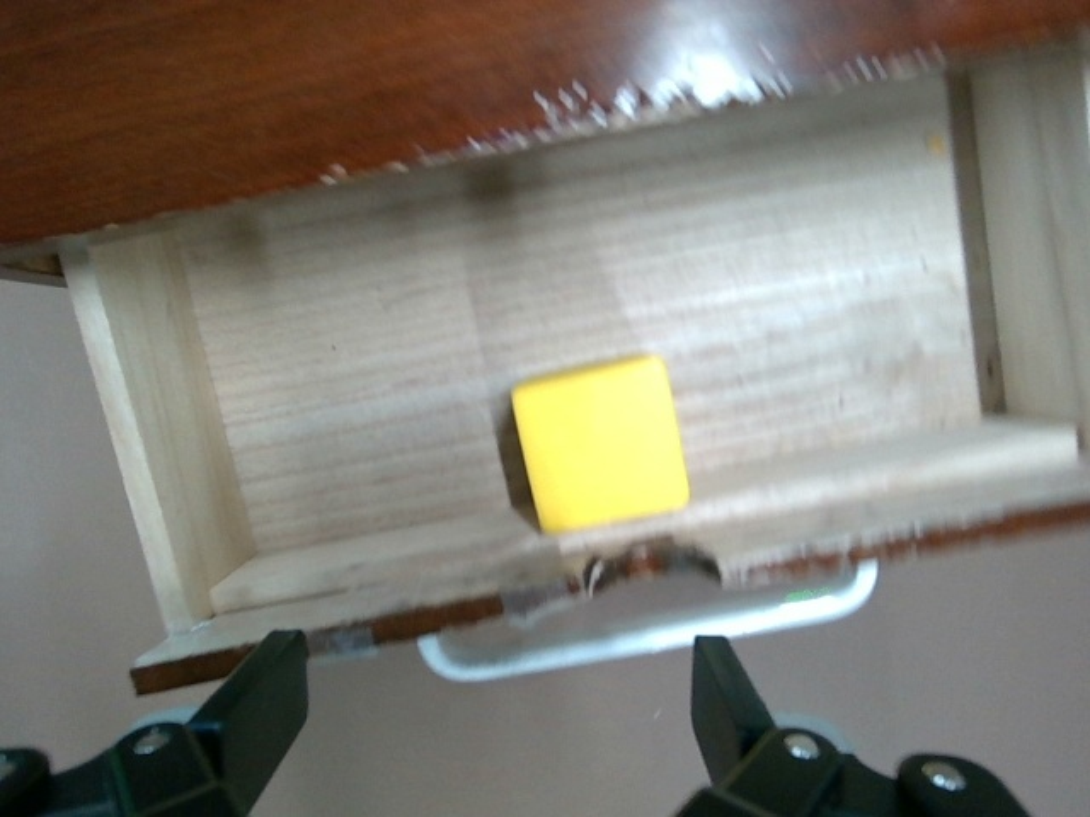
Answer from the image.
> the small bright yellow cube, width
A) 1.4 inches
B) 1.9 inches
B)
